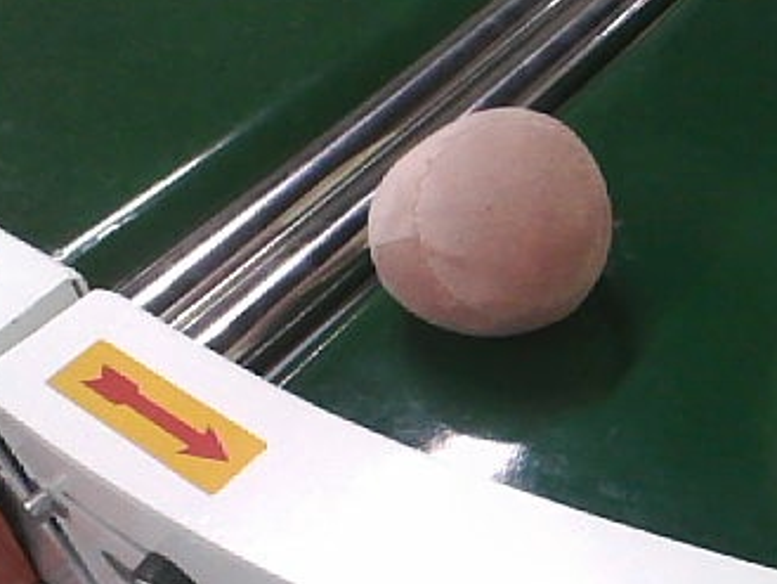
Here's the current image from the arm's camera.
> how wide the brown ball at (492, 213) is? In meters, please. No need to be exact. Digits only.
0.09
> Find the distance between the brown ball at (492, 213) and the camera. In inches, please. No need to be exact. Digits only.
16
